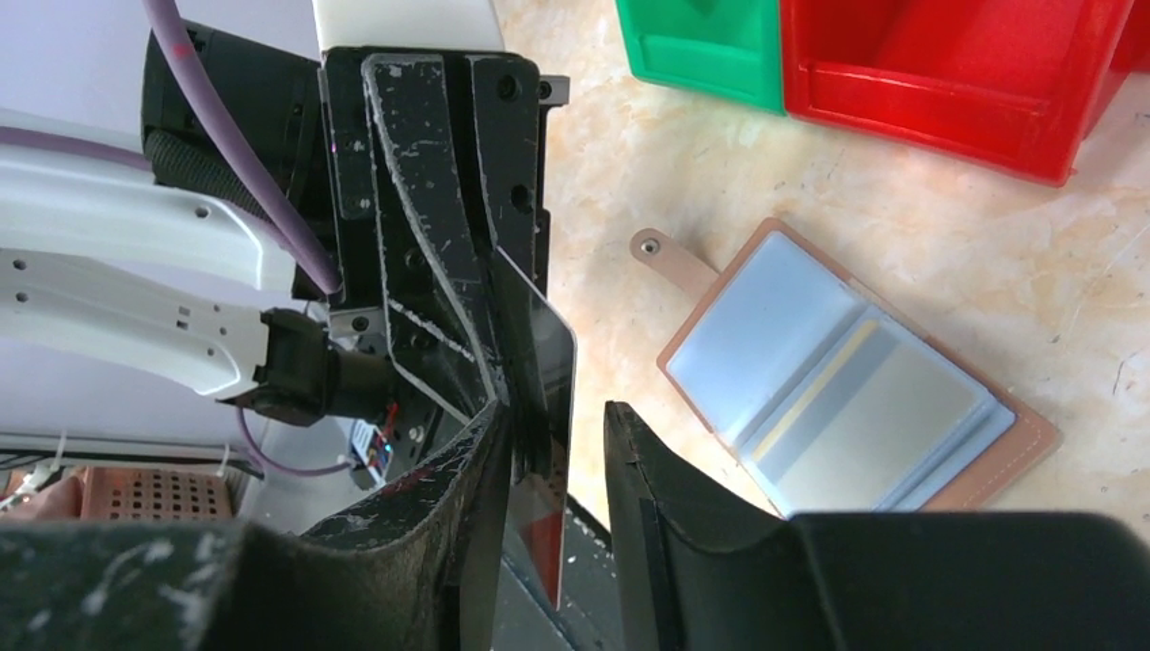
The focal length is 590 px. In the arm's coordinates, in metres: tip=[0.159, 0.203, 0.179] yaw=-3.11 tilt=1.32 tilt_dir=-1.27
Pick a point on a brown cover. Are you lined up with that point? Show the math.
Brown cover: at (1024, 444)
Spot straight below the gripper: (560, 410)
Offset right in the image ≈ 0.071 m
Offset up in the image ≈ 0.001 m
Image right, in the arm's axes = (cos(yaw), sin(yaw)) = (cos(-3.11), sin(-3.11)) = (-1.000, -0.032)
Image up, in the arm's axes = (-sin(yaw), cos(yaw)) = (0.032, -1.000)
Move = offset right × image right + offset up × image up = 0.071 × (-1.000, -0.032) + 0.001 × (0.032, -1.000) = (-0.071, -0.003) m
Target = tip + move = (0.159, 0.203) + (-0.071, -0.003) = (0.088, 0.200) m
Distance to move = √((-0.071)² + (-0.003)²) = 0.071 m
Lined up (within 0.02 m)? 0.071 ≥ 0.02, so no
